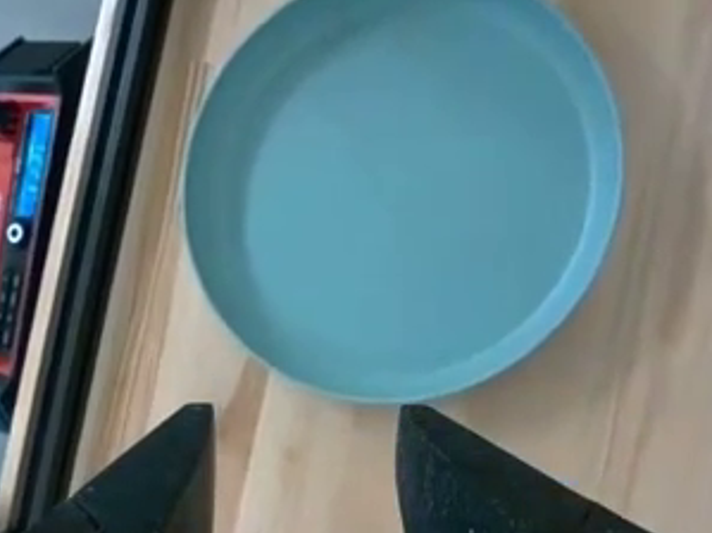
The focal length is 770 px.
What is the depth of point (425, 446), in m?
0.091
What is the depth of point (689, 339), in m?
0.287
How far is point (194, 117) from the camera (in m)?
0.384
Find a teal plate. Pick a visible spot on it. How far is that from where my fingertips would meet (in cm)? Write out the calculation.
Where the fingertips would meet: at (317, 441), depth ≈ 11.0 cm
Teal plate: at (401, 179), depth ≈ 33.5 cm
Forward = object depth − fingertip depth = 33.5 − 11.0 = 22.5 cm
Right of the fingertips ≈ 5.7 cm
Down from the fingertips ≈ -7.4 cm
Straight-line distance = √(forward² + right² + down²) = √(22.5² + 5.7² + (-7.4)²) = 24.4 cm
